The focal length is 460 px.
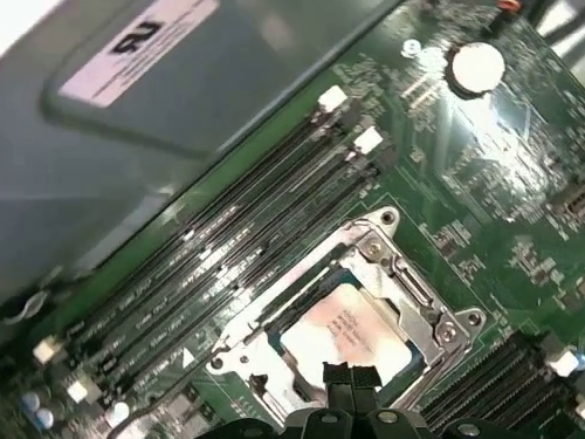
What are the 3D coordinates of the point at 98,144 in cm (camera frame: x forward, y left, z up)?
(10.7, 4.4, 1.7)

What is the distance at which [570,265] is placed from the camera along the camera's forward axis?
18.8 cm

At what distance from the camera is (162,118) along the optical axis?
0.393 ft

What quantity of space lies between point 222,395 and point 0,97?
0.535ft

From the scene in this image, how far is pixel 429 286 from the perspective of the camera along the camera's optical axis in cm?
19.1

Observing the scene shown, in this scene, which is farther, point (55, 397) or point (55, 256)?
point (55, 397)

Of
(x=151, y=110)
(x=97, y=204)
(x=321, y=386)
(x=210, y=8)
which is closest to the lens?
(x=210, y=8)

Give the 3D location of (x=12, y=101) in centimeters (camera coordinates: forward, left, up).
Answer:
(7.2, 4.3, 1.8)

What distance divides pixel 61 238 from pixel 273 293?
0.274ft

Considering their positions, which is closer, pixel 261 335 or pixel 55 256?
pixel 55 256

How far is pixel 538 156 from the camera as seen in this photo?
18.6cm

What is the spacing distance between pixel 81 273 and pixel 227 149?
8.2 cm

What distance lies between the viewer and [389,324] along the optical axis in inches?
7.43

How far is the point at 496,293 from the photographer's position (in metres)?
0.19

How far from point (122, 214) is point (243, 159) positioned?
2.05 inches

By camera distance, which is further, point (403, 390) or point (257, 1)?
point (403, 390)

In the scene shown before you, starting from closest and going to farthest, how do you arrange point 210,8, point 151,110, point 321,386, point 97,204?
1. point 210,8
2. point 151,110
3. point 97,204
4. point 321,386

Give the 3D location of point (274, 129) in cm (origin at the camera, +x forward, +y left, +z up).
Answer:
(19.2, 0.7, 3.7)

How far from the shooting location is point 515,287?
19.0 centimetres

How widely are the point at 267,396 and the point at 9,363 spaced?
0.11 m

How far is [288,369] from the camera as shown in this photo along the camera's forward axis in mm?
194

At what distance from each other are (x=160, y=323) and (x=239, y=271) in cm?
4.0

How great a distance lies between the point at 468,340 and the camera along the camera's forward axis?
0.19 metres
